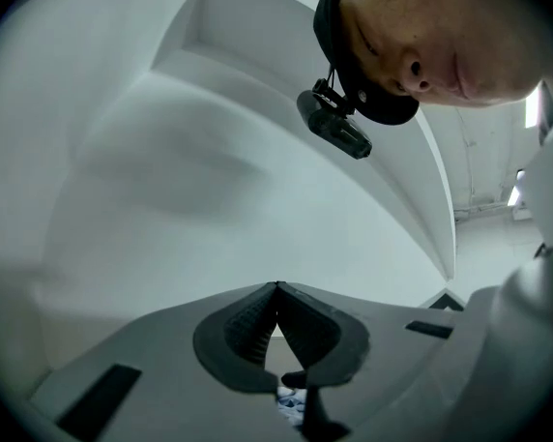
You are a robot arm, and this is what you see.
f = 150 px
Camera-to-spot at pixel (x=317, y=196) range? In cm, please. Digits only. 25.3
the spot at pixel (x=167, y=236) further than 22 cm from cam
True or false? false
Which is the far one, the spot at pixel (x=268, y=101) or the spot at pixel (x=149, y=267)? spot at pixel (x=268, y=101)
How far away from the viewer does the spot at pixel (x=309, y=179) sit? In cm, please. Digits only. 24.8
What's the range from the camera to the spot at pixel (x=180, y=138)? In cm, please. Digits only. 15.6
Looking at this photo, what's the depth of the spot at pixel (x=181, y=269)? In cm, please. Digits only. 15.3
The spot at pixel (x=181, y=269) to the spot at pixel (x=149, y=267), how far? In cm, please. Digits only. 3.9
